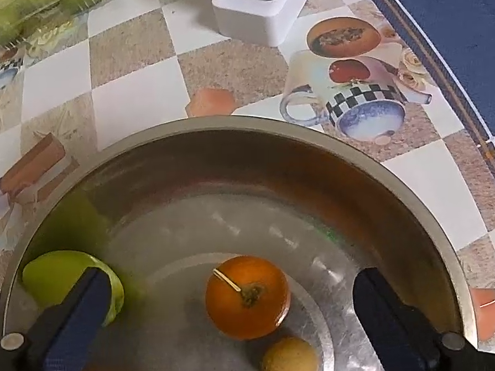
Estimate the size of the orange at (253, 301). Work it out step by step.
Physical span ≈ 3.6 cm
Edge pixels: (210, 275), (282, 319)
Apparent span = √((282 − 210)² + (319 − 275)²) = 84 px
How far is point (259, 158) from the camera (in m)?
0.165
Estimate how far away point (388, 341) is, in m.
0.076
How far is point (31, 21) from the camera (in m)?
0.257
